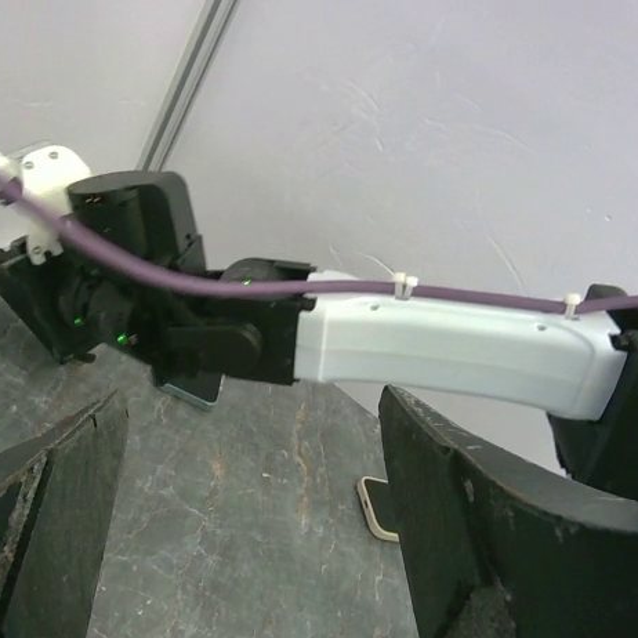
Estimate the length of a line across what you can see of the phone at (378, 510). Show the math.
Actual size ≈ 7.6 cm
Opposite edges: (370, 476), (386, 541)
Size in the image = √((386 - 370)² + (541 - 476)²) = 67 px
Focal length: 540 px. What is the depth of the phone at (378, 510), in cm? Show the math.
Depth = focal length × actual size / size in the image = 540 × 7.6 / 67 = 61.3 cm
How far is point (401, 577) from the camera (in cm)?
56.1
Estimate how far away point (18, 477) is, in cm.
8.7
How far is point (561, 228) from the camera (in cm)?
62.7
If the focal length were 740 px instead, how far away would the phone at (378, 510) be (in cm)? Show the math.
Depth = focal length × actual size / size in the image = 740 × 7.6 / 67 = 83.9 cm
